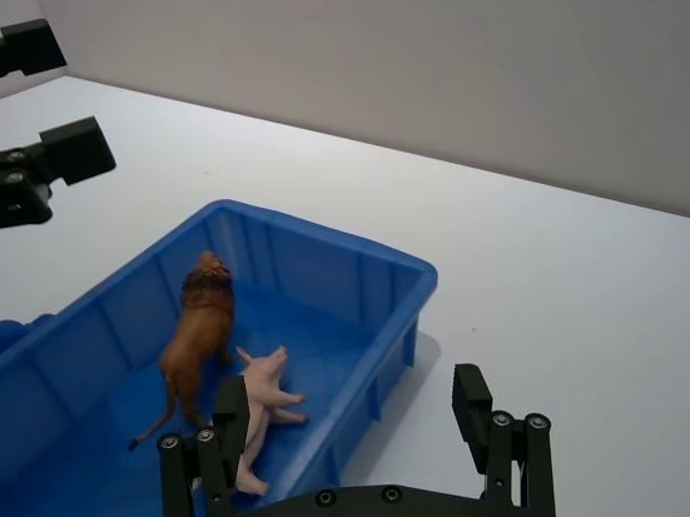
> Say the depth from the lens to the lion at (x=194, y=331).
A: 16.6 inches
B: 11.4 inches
B
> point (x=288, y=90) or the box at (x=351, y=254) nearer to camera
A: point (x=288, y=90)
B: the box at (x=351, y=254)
B
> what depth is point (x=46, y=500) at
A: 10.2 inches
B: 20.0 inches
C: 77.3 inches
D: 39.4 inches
A
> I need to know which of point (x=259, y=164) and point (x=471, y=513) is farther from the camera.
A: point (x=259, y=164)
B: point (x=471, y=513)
A
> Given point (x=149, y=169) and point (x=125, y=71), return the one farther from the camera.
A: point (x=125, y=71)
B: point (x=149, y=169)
A
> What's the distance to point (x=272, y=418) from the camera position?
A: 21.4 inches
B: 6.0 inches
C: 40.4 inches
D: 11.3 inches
D
